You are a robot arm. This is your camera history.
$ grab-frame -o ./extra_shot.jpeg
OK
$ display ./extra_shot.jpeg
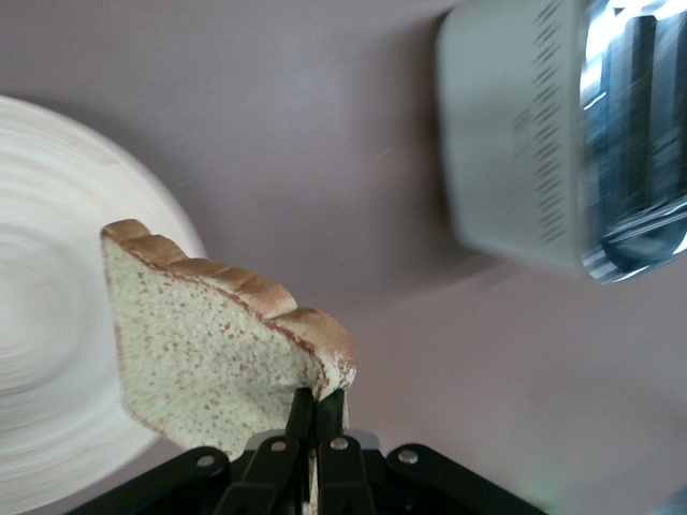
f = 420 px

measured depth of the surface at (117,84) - 31.3 centimetres.
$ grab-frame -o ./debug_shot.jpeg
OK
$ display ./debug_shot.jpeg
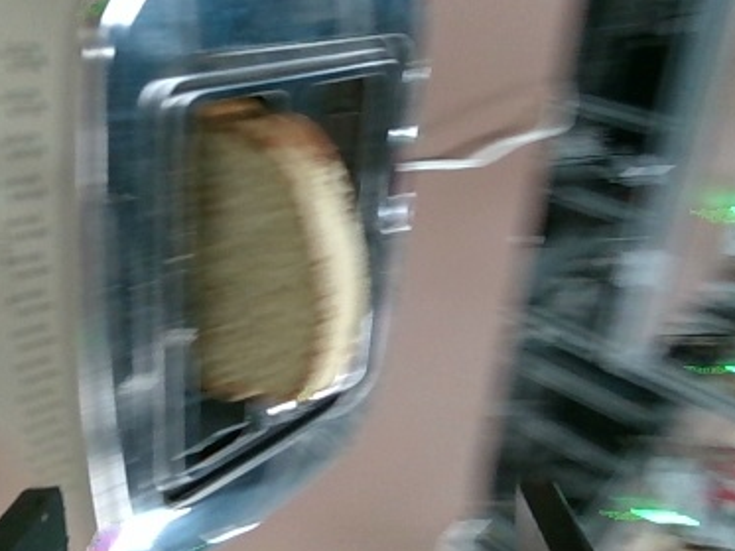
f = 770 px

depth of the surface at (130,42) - 19.0 centimetres.
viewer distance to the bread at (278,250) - 23.9 centimetres.
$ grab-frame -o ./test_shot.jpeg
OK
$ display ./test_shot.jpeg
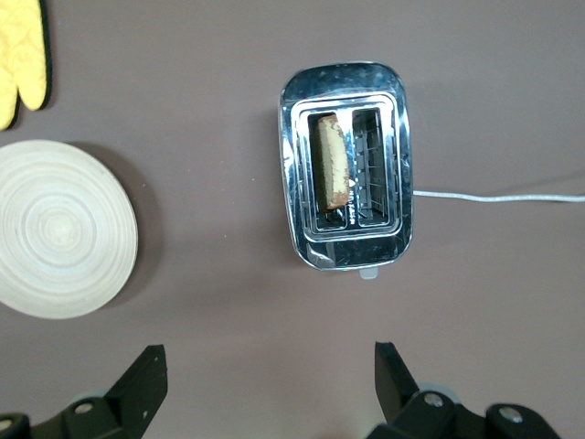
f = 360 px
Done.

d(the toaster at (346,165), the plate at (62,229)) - 52.2 centimetres.
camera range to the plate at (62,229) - 61.4 centimetres.
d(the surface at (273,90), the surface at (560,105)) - 47.2 centimetres.
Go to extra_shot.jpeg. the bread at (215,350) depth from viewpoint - 16.6 centimetres.
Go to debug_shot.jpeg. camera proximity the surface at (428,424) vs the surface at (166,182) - The surface at (166,182).
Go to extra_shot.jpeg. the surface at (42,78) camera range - 29.5 centimetres.
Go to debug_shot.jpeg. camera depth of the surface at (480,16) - 63.3 centimetres.
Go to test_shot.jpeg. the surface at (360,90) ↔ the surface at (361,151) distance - 12.0 centimetres.
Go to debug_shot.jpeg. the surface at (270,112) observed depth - 24.0 centimetres.
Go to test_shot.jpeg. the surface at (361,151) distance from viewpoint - 51.2 centimetres.
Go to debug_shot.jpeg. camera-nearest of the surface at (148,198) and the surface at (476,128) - The surface at (148,198).
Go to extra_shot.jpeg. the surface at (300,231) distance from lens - 39.6 centimetres.
